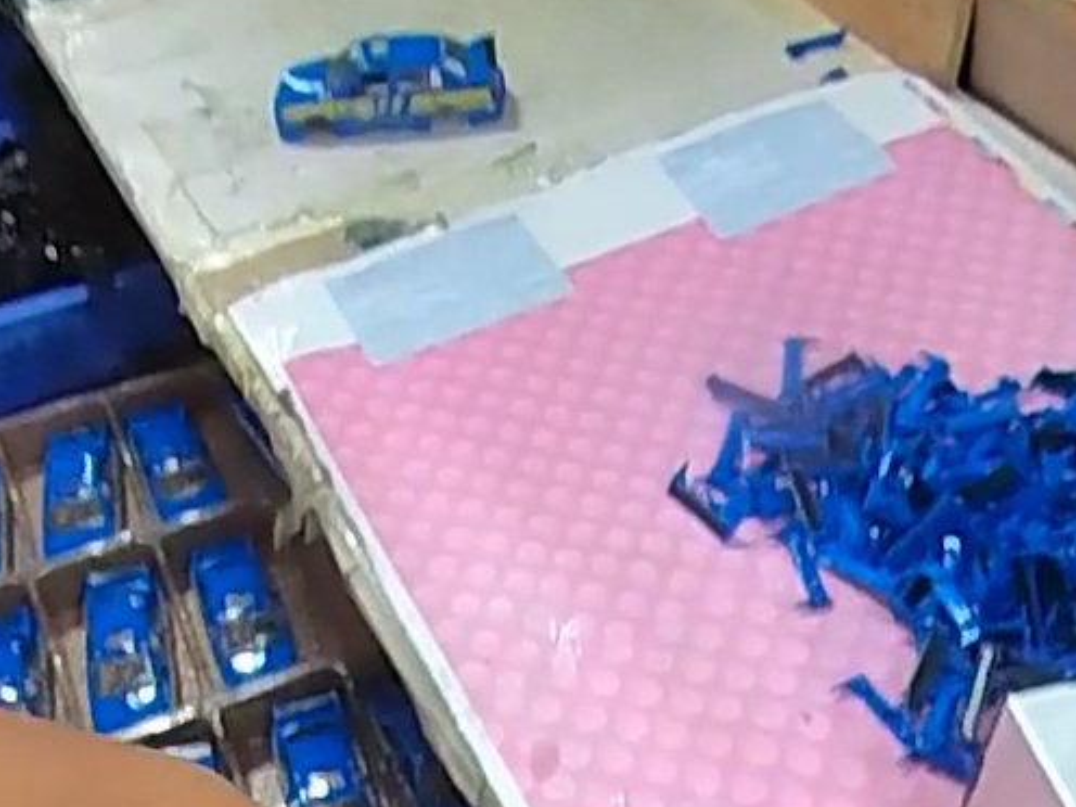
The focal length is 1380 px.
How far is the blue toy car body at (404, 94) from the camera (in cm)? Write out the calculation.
Edge pixels: (273, 94), (506, 78)
Physical size ≈ 13.3 cm
Size in the image = sqrt((506 - 273)^2 + (94 - 78)^2) = 234 px
Distance = focal length * physical size / size in the image = 1380 * 13.3 / 234 = 78.4 cm
